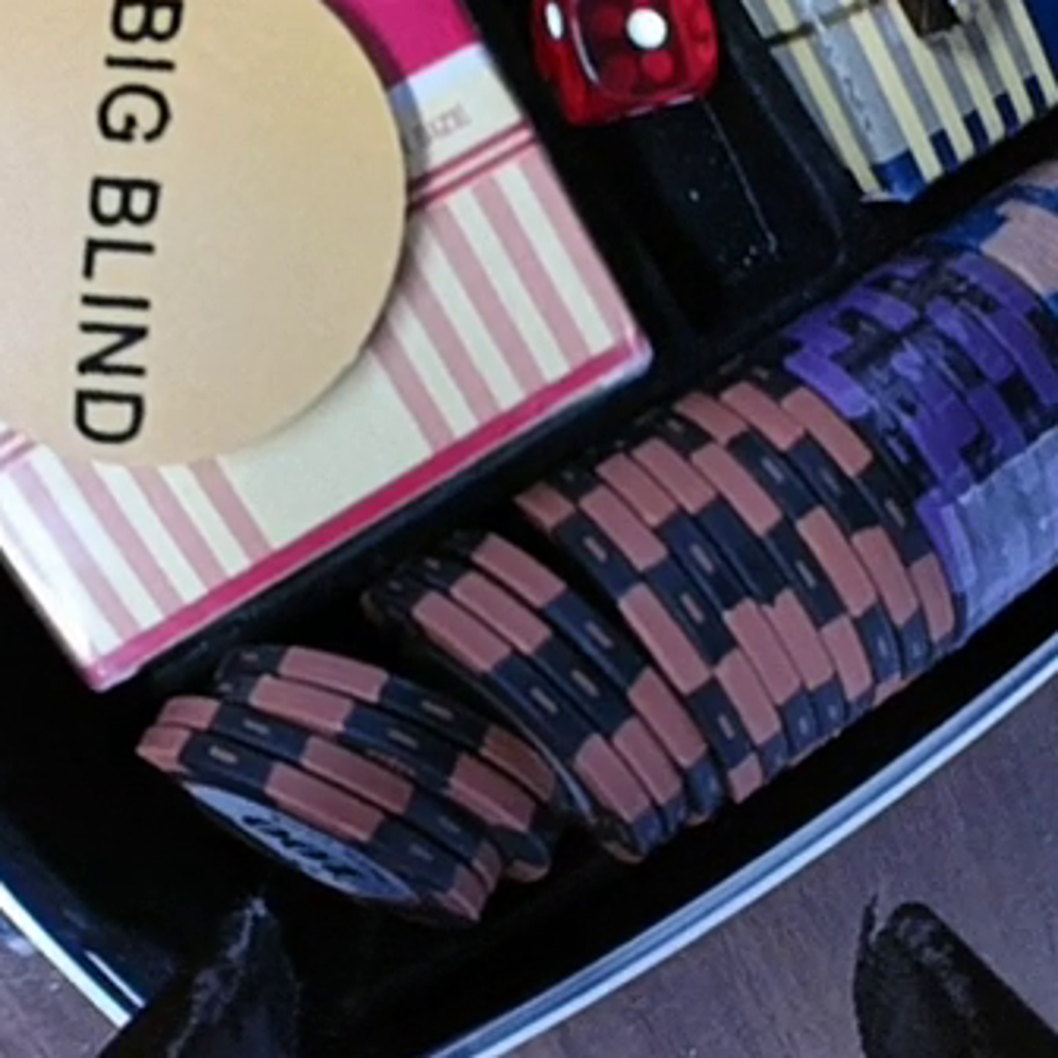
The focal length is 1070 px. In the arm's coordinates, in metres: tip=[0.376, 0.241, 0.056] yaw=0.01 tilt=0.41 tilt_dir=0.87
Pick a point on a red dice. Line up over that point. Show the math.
Red dice: pixel (628, 42)
Spot straight below the gripper: (535, 878)
Error right in the picture ≈ 0.013 m
Error up in the picture ≈ 0.089 m
Picture right, in the arm's axes = (cos(yaw), sin(yaw)) = (cos(0.01), sin(0.01)) = (1.000, 0.010)
Picture up, in the arm's axes = (-sin(yaw), cos(yaw)) = (-0.010, 1.000)
Move = error right × picture right + error up × picture up = 0.013 × (1.000, 0.010) + 0.089 × (-0.010, 1.000) = (0.012, 0.089) m
Goal = tip + move = (0.376, 0.241) + (0.012, 0.089) = (0.388, 0.330) m
Distance to move = √(0.012² + 0.089²) = 0.090 m
Lined up already (within 0.02 m)? 0.090 ≥ 0.02, so no
